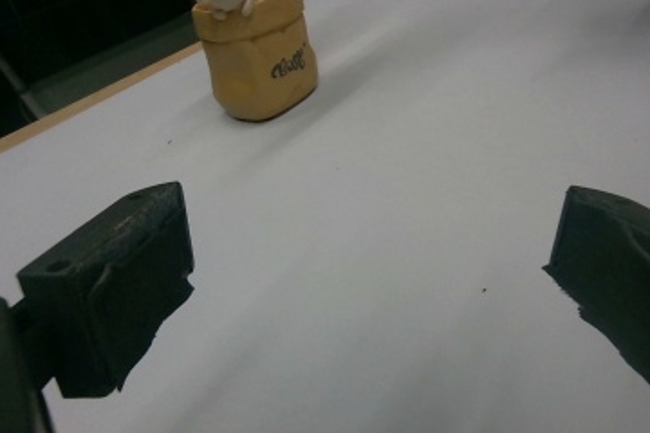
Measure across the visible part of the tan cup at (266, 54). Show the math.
Actual span ≈ 7.5 cm
Opposite edges: (210, 67), (310, 44)
Apparent span = √((310 - 210)² + (67 - 44)²) = 103 px
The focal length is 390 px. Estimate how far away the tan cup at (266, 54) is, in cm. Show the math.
Distance = focal length × actual span / apparent span = 390 × 7.5 / 103 = 28.4 cm
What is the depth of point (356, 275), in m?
0.178
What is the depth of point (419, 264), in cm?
17.7
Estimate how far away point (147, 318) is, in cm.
7.7
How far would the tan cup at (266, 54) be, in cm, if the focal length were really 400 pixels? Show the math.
Distance = focal length × actual span / apparent span = 400 × 7.5 / 103 = 29.1 cm
